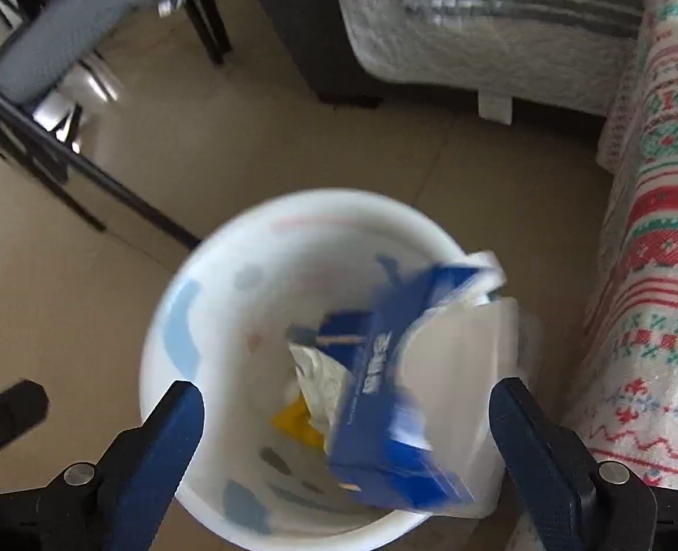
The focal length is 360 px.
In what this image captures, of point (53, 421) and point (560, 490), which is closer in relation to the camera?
point (560, 490)

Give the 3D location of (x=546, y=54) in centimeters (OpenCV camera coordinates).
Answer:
(24.3, -25.7, 38.5)

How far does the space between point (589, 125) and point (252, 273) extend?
1.592 ft

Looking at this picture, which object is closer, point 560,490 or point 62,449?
point 560,490

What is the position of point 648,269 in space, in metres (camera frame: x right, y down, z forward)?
(0.130, -0.001, 0.137)

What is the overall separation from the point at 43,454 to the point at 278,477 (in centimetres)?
79.4

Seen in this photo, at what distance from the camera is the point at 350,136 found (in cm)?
70.7

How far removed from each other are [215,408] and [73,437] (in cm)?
67.0

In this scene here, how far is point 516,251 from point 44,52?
687 mm

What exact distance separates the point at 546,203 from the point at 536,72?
7.41 inches

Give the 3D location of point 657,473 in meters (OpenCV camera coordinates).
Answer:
(0.104, 0.068, 0.093)

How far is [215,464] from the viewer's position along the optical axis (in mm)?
199

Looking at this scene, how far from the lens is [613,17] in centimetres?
28.9

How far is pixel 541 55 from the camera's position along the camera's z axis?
0.389 metres

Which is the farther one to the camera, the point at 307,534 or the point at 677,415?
the point at 307,534

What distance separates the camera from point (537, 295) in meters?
0.480

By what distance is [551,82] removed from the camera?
41.7 centimetres

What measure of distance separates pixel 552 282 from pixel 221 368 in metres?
0.423

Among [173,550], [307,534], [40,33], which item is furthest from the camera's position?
[173,550]

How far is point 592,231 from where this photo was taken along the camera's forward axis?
18.67 inches

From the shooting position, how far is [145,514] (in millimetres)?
69

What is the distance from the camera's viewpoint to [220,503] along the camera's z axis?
0.174 m

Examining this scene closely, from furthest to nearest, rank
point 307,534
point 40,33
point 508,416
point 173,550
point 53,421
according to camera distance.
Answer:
point 53,421
point 173,550
point 40,33
point 307,534
point 508,416
